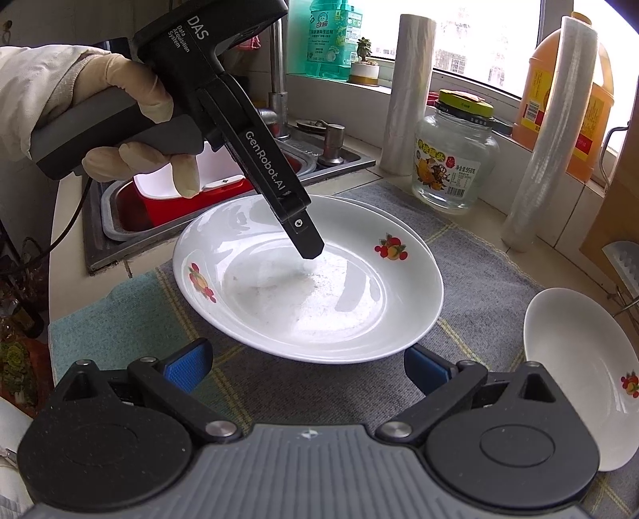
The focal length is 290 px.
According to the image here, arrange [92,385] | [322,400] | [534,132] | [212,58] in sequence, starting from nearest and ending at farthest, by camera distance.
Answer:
1. [92,385]
2. [212,58]
3. [322,400]
4. [534,132]

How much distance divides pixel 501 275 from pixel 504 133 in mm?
237

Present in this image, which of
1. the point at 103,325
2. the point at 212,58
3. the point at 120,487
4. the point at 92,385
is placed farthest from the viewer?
the point at 103,325

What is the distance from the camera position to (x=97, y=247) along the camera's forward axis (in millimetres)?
269

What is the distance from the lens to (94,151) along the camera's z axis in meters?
0.135

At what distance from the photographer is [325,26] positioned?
48.2cm

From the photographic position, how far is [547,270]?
0.285 metres

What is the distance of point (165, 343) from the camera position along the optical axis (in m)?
0.196

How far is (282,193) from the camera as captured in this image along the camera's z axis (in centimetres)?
15.2

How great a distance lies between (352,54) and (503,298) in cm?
57.8

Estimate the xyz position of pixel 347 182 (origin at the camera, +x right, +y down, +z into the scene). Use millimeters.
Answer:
(53, -126, 394)

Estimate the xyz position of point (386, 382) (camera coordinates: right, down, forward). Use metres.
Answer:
(0.051, 0.071, 0.182)

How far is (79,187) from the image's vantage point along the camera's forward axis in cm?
39.3

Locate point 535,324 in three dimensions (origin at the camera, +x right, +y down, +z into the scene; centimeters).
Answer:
(19.2, 4.3, 19.6)

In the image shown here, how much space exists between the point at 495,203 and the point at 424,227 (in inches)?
6.81

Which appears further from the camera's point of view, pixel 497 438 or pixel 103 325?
pixel 103 325

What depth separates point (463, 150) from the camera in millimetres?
292

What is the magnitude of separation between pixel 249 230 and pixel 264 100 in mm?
679

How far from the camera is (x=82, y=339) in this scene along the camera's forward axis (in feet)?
0.615

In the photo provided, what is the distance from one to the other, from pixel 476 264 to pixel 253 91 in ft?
2.509

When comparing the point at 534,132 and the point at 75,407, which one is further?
the point at 534,132

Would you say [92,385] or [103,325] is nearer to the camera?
[92,385]

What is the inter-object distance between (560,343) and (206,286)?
300 millimetres
